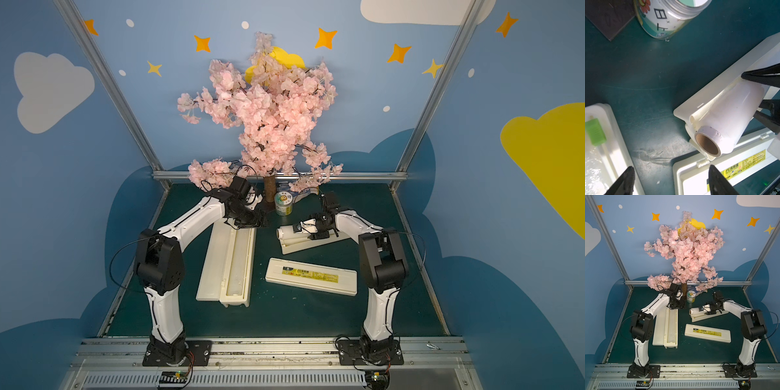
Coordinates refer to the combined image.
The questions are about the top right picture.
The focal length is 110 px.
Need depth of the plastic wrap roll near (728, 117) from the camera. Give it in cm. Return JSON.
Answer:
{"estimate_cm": 14.7}
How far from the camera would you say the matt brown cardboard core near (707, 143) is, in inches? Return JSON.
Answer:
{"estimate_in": 5.9}
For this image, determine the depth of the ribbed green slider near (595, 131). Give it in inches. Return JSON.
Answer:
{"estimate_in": 3.8}
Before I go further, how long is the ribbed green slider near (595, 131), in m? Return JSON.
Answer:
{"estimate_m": 0.023}
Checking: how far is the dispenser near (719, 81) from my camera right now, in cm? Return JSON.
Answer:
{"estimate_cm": 20.8}
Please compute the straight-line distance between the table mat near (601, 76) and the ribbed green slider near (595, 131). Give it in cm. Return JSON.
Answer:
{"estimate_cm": 9.6}
